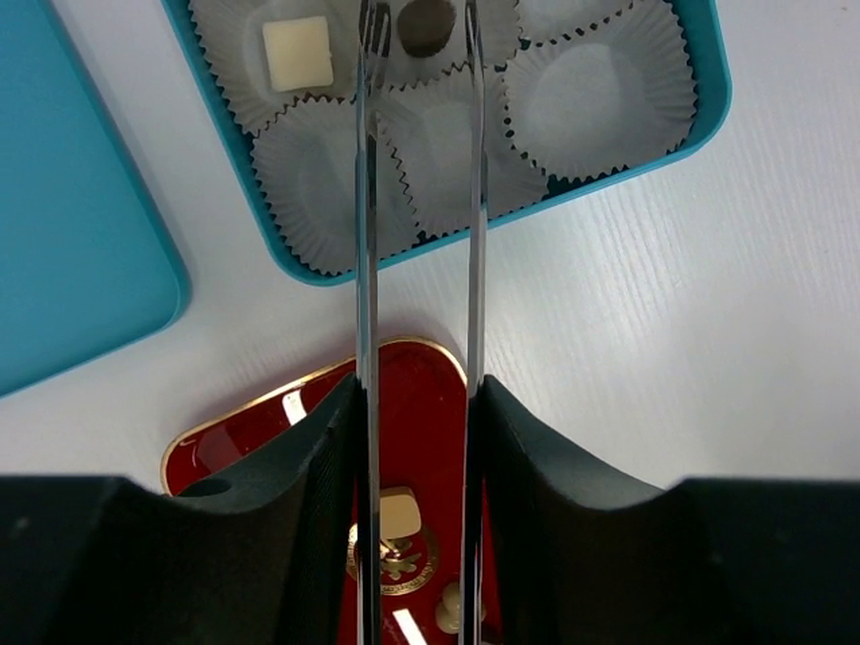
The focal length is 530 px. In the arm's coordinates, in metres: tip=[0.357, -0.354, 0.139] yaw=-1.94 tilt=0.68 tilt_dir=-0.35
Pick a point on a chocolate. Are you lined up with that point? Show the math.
Chocolate: pixel (425, 20)
Where the gripper would land if lowered vertically: (424, 315)
Offset right in the picture: about 0.001 m
Offset up in the picture: about 0.129 m
Picture right, in the arm's axes = (cos(yaw), sin(yaw)) = (cos(-1.94), sin(-1.94)) = (-0.361, -0.933)
Picture up, in the arm's axes = (-sin(yaw), cos(yaw)) = (0.933, -0.361)
Move = offset right * picture right + offset up * picture up = 0.001 * (-0.361, -0.933) + 0.129 * (0.933, -0.361) = (0.120, -0.048) m
New position = tip + move = (0.357, -0.354) + (0.120, -0.048) = (0.477, -0.402) m
Distance to move = sqrt(0.120^2 + (-0.048)^2) = 0.129 m
Lined up (within 0.02 m)? 0.129 >= 0.02, so no
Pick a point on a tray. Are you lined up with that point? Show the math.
Tray: pixel (715, 88)
Where the gripper would land if lowered vertically: (424, 315)
Offset right in the picture: about 0.109 m
Offset up in the picture: about 0.097 m
Picture right, in the arm's axes = (cos(yaw), sin(yaw)) = (cos(-1.94), sin(-1.94)) = (-0.361, -0.933)
Picture up, in the arm's axes = (-sin(yaw), cos(yaw)) = (0.933, -0.361)
Move = offset right * picture right + offset up * picture up = 0.109 * (-0.361, -0.933) + 0.097 * (0.933, -0.361) = (0.051, -0.137) m
New position = tip + move = (0.357, -0.354) + (0.051, -0.137) = (0.408, -0.491) m
Distance to move = sqrt(0.051^2 + (-0.137)^2) = 0.146 m
Lined up (within 0.02 m)? 0.146 >= 0.02, so no
